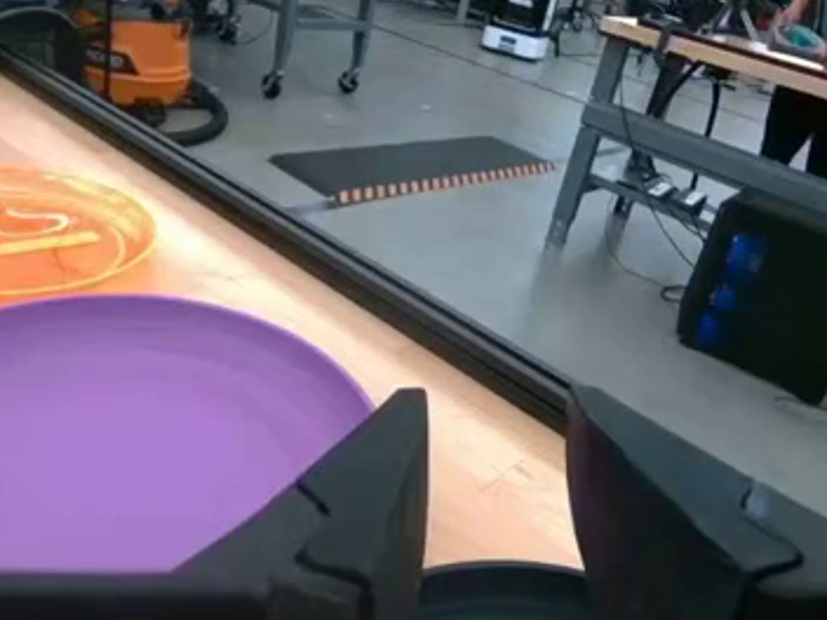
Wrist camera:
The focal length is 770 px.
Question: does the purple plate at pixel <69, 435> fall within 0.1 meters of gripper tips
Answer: No.

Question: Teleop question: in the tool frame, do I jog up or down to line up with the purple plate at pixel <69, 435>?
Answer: Down.

